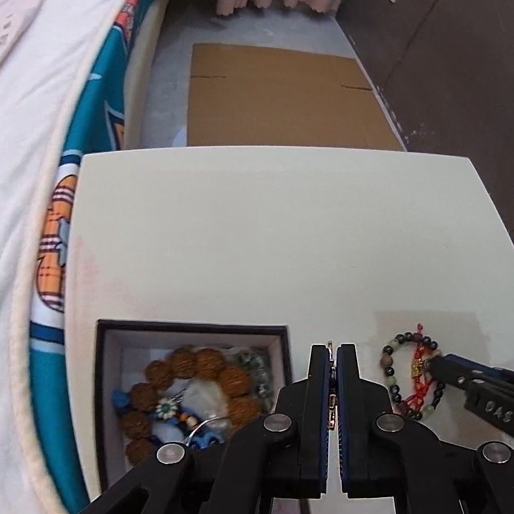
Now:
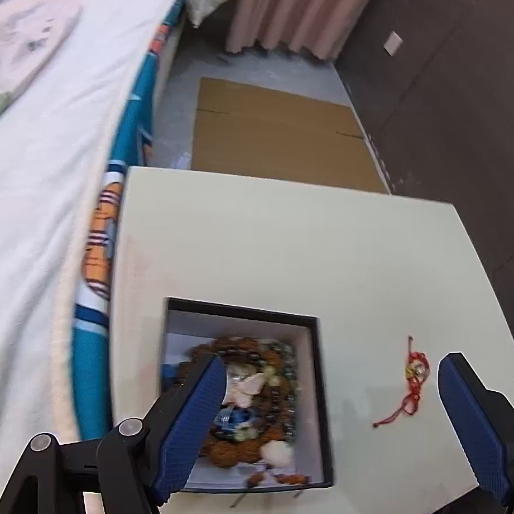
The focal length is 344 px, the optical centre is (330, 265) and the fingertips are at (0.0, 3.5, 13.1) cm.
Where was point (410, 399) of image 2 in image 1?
[413, 402]
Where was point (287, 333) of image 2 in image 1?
[256, 342]
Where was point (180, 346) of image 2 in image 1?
[135, 363]
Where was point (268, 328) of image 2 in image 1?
[231, 340]
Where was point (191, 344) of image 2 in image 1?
[146, 360]
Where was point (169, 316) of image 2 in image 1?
[103, 341]
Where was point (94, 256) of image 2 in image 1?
[47, 265]
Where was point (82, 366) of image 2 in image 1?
[42, 391]
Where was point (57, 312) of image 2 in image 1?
[13, 335]
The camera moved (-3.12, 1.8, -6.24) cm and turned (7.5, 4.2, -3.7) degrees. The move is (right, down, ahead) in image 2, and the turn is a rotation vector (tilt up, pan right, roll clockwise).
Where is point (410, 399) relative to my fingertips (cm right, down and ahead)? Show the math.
In image 1: (413, 402)
Lens distortion: noticeable, but triangulation still works here
Corrected for the turn = (413, 402) rotated by (-7.5, -4.2, 3.7) degrees = (380, 460)
Disparity in y = 460 - 399 = 61 px
Pixels from centre = 460 - 265 = 195 px
Depth = (focal length * move down - pixels from centre * move ahead) / disparity = (344 * 1.8 - 195 * (-6.24)) / 61 = (619.2 - (-1216.8)) / 61 = 1836 / 61 = 30.1 cm
Right of the camera ≈ 7.5 cm
Down from the camera ≈ 12.7 cm
Offset = (right, down, depth) - fingertips = (7.5, 12.7, 30.1) - (0.0, 3.5, 13.1) = (7.5, 9.2, 17.0) cm
Between the fingers? no
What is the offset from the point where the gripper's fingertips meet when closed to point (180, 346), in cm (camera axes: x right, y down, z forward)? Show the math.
In image 1: (135, 363)
Lens distortion: too large to triangulate
Estimated depth ≈ 23.4 cm
Right of the camera ≈ -11.2 cm
Down from the camera ≈ 6.0 cm
Offset = (right, down, depth) - fingertips = (-11.2, 6.0, 23.4) - (0.0, 3.5, 13.1) = (-11.2, 2.5, 10.3) cm
Between the fingers? no
